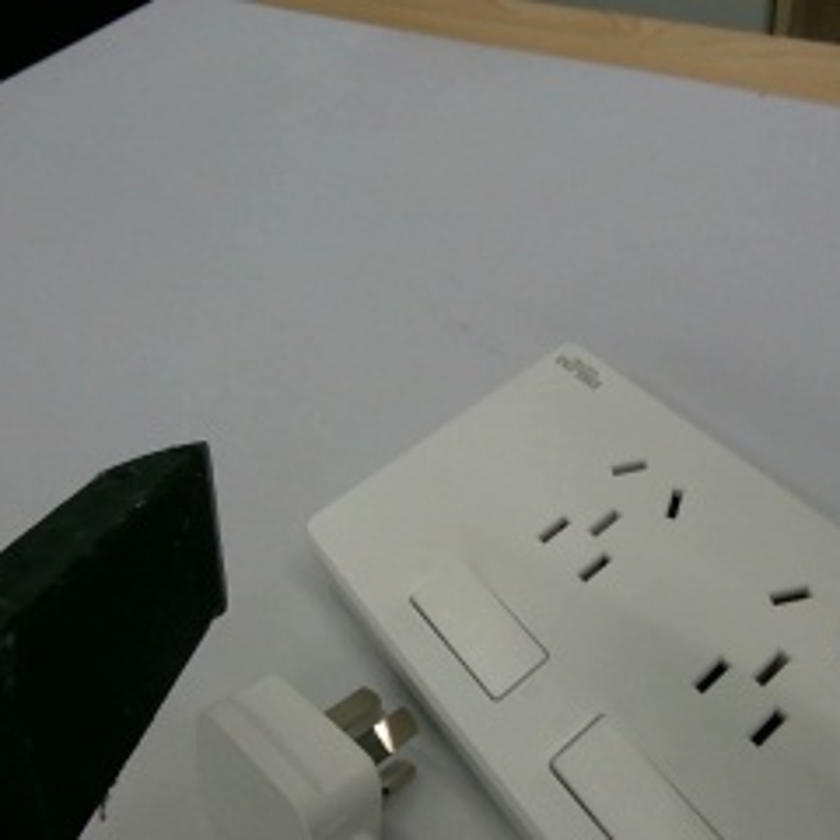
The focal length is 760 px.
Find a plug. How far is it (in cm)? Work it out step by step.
Pixel: (302, 775)
Opposite edges: (201, 757), (393, 757)
Size in the image = 393 - 201 = 192 px
Real size ~ 3.5 cm
Distance from the camera = focal length * real size / size in the image = 760 * 3.5 / 192 = 13.9 cm
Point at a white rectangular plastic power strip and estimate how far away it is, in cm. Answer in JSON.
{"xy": [670, 663], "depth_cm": 14.2}
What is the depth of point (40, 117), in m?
0.40
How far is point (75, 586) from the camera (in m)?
0.07
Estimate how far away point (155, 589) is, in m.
0.08
